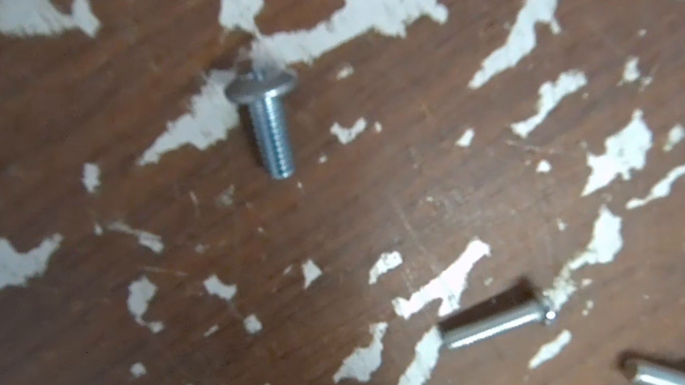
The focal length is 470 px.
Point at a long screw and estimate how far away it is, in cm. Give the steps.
Pixel: (532, 311)
Endpoints: (448, 347), (549, 305)
Size in pixels = sqrt((549 - 448)^2 + (347 - 305)^2) = 109 px
Physical size: about 2.2 cm
Distance = focal length * physical size / size in pixels = 470 * 2.2 / 109 = 9.5 cm
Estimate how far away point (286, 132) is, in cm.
7.6
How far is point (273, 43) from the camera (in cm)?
7.6
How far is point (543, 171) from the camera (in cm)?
9.0
